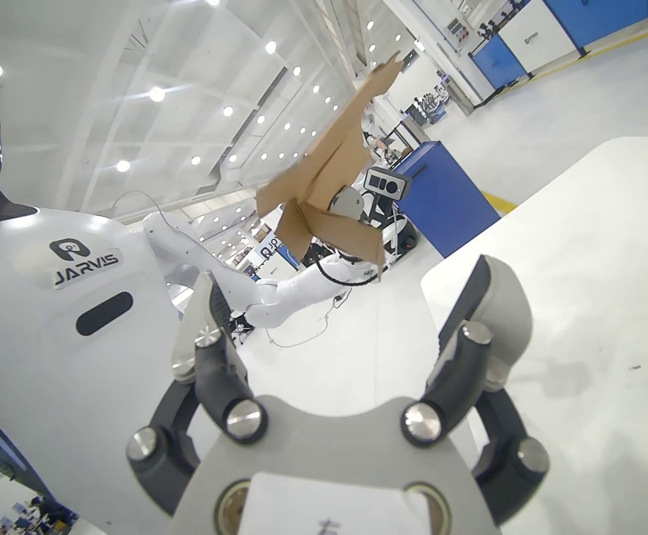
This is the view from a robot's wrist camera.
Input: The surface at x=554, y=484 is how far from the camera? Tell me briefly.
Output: The surface at x=554, y=484 is at a depth of 0.8 ft.
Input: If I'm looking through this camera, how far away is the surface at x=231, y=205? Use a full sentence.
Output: The surface at x=231, y=205 has a depth from the camera of 20.1 ft.
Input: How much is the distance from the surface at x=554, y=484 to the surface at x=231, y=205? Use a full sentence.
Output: Taking depth into account, the surface at x=554, y=484 and the surface at x=231, y=205 are 22.0 ft apart.
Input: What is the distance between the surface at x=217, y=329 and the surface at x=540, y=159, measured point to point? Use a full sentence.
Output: The estimated distance from the surface at x=540, y=159 to the surface at x=217, y=329 is 9.8 ft.
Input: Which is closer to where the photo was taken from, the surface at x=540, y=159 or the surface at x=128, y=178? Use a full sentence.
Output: Checking the surface at x=540, y=159 against the surface at x=128, y=178, the one with less depth is the surface at x=540, y=159.
